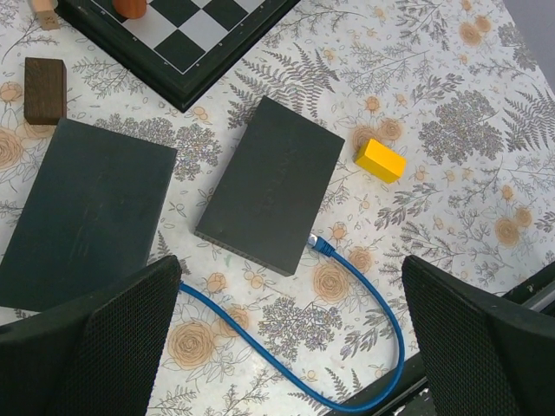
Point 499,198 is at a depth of 47.5 cm.
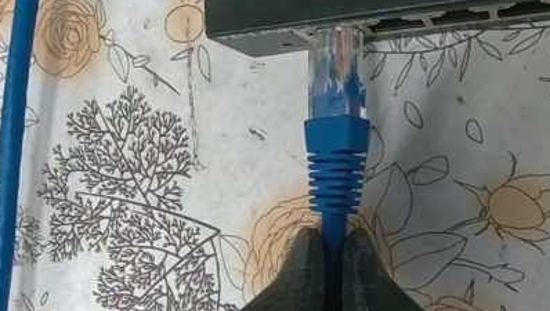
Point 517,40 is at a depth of 13.7 cm.
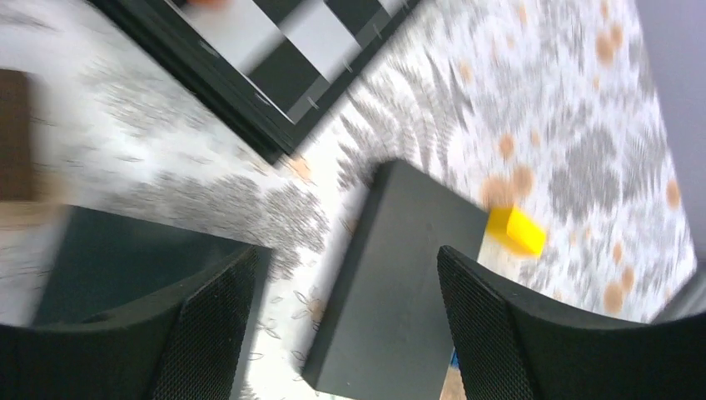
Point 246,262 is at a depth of 13.0 cm.
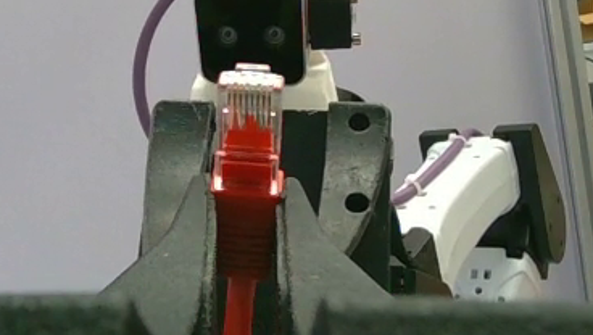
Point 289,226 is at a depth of 11.5 cm.
